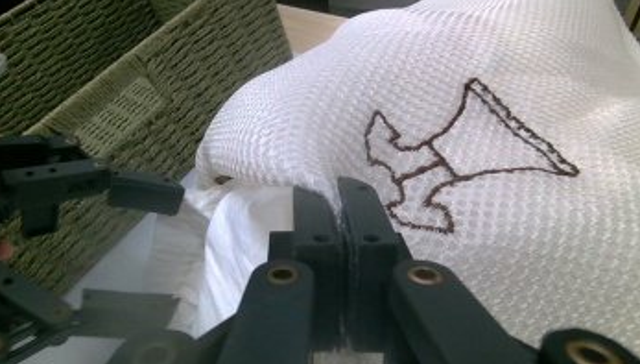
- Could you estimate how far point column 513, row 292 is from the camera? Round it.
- 10 cm
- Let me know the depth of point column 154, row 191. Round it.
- 23 cm
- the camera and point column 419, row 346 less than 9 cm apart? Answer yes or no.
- Yes
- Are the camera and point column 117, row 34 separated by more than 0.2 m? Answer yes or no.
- Yes
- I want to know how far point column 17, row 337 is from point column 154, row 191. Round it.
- 10 cm
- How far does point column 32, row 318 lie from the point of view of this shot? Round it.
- 14 cm
